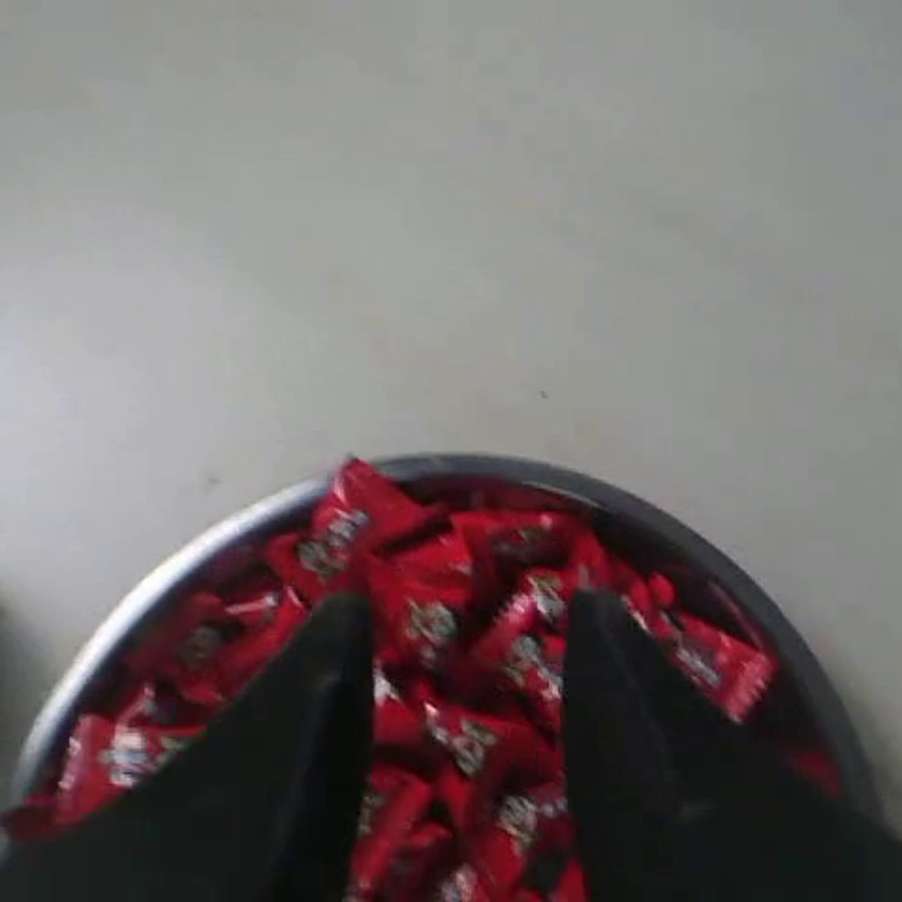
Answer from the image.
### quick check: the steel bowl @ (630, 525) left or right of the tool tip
right

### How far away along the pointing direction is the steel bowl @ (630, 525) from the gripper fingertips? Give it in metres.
0.145 m

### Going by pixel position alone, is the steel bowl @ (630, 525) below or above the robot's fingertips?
above

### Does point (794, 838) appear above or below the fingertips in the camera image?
below

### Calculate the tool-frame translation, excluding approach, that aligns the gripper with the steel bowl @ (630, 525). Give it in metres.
right: 0.049 m; down: 0.056 m

